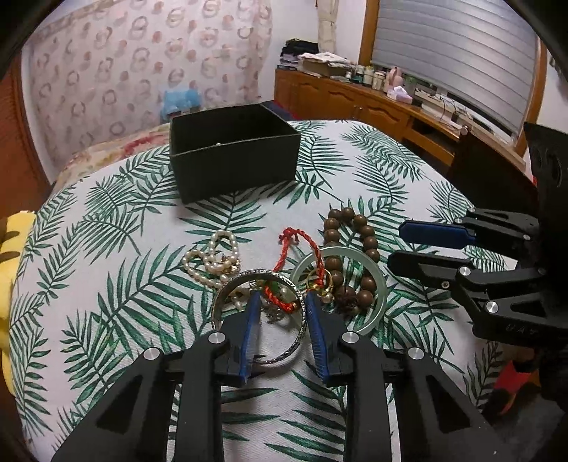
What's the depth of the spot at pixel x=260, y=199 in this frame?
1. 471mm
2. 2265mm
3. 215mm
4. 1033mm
3.
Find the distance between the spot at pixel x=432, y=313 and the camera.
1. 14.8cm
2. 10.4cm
1.
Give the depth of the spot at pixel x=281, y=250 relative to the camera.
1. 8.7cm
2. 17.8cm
2.
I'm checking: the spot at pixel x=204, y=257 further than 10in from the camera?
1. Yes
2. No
2.
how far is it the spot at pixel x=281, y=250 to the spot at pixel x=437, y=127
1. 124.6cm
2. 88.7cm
1.
